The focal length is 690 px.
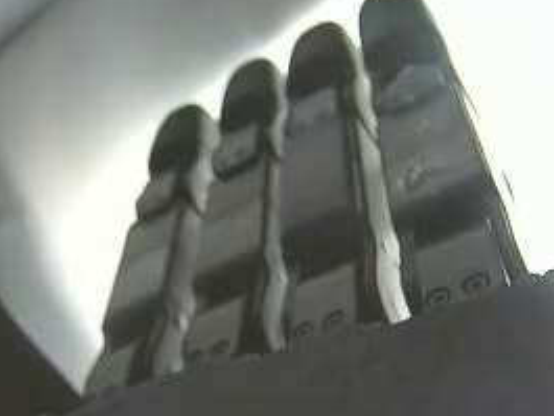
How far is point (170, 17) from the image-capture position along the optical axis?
0.44 m

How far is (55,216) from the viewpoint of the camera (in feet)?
1.64

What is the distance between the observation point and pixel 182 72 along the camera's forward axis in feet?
1.46

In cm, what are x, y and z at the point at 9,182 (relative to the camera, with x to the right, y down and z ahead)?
(-20.6, -2.0, 51.1)

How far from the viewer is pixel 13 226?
53.6 cm

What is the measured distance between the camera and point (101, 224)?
19.50 inches

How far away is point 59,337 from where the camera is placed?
55.1cm

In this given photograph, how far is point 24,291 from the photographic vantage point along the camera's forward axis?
563 millimetres

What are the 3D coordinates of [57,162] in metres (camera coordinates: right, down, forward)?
(-0.159, -0.034, 0.485)

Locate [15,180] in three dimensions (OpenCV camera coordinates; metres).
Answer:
(-0.199, -0.022, 0.505)

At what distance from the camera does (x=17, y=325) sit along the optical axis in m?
0.62

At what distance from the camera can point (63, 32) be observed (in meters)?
0.46
